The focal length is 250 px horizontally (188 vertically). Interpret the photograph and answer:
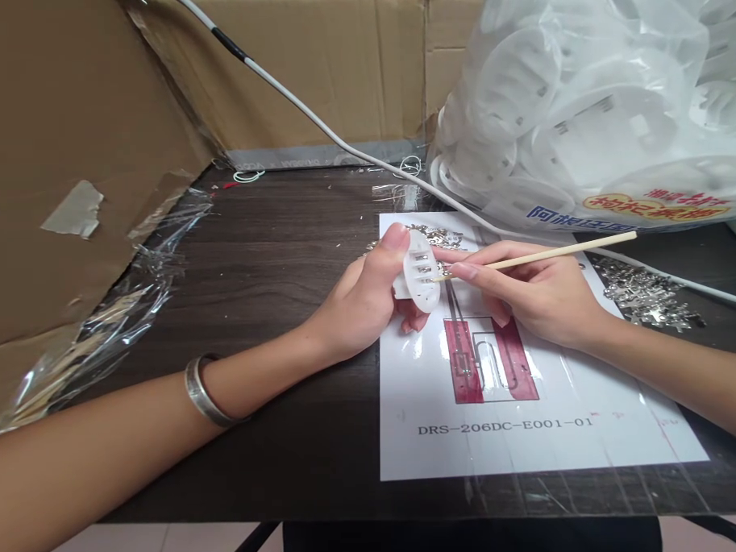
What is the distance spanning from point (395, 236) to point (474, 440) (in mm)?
183

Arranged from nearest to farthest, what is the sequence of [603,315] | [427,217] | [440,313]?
[603,315], [440,313], [427,217]

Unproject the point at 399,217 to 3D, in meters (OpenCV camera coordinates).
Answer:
(0.037, -0.089, 0.285)

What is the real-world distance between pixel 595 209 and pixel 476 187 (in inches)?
3.87

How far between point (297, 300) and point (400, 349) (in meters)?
0.11

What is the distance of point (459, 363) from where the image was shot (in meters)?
0.19

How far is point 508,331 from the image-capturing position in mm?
195

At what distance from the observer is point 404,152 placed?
32.6cm

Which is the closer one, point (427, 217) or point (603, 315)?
point (603, 315)

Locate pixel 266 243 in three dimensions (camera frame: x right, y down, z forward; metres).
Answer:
(-0.104, -0.046, 0.287)

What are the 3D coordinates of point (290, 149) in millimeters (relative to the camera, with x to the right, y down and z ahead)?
(-95, -211, 335)

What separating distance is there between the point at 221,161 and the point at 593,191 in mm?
413

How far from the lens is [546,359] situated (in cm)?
18.0

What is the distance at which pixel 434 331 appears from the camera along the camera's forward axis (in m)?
0.20

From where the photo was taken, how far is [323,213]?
0.30 m

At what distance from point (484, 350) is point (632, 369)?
0.306ft

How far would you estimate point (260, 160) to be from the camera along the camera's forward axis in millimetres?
347

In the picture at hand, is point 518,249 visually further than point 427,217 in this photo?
No

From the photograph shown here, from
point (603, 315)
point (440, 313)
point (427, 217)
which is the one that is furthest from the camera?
point (427, 217)

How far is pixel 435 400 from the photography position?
17.7 cm

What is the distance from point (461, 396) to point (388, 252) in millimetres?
151

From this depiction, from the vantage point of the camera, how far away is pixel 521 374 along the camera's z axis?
17.7 centimetres
